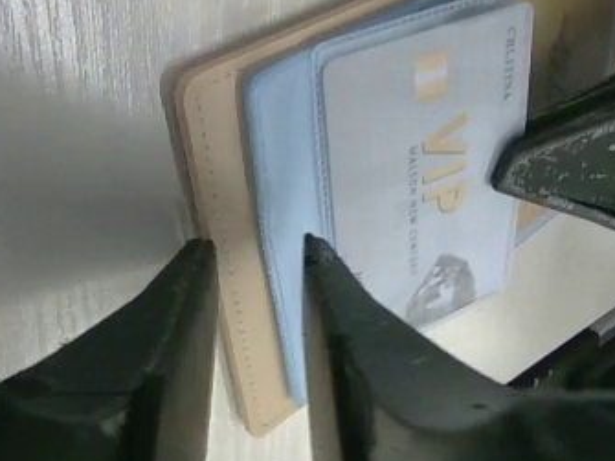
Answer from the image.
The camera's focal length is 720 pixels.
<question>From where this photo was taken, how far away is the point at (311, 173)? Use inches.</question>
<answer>6.2</answer>
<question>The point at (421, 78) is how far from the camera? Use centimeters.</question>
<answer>16.1</answer>
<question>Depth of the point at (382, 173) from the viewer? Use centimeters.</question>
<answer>16.8</answer>
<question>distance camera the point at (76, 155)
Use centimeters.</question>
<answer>12.3</answer>
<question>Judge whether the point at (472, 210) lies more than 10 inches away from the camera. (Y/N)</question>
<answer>N.</answer>
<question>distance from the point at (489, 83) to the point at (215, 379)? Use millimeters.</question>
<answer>96</answer>
